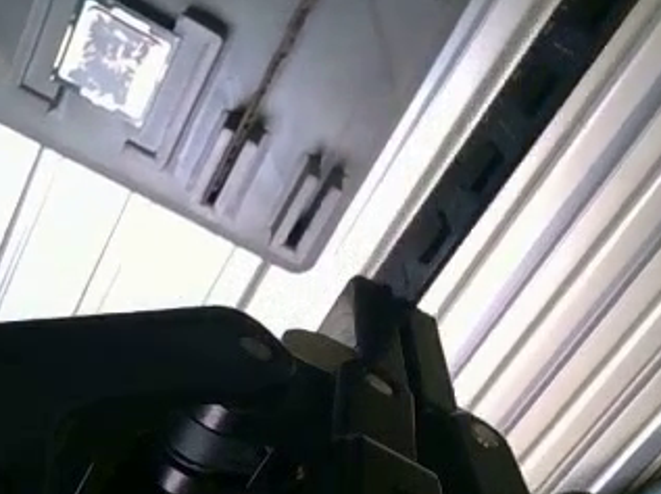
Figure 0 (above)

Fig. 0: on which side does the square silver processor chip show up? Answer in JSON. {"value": "left"}
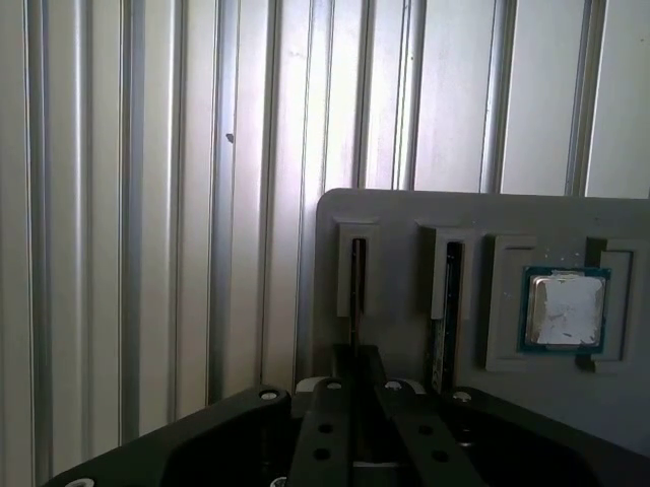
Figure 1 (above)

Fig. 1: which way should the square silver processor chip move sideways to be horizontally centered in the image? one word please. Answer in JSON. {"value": "left"}
